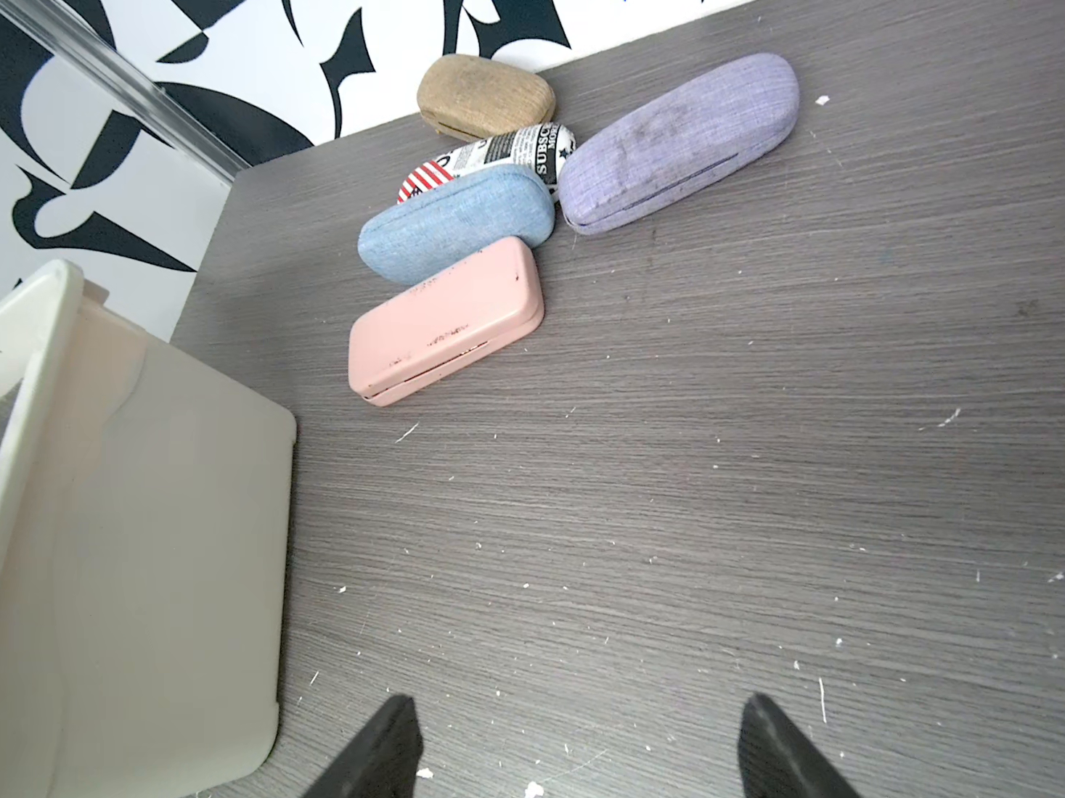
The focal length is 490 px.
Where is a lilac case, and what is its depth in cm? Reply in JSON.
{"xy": [695, 134], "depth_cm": 29.9}
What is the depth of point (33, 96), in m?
0.529
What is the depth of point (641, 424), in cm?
29.8
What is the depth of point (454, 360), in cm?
36.1
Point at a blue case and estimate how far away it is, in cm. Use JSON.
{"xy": [425, 233], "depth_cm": 36.1}
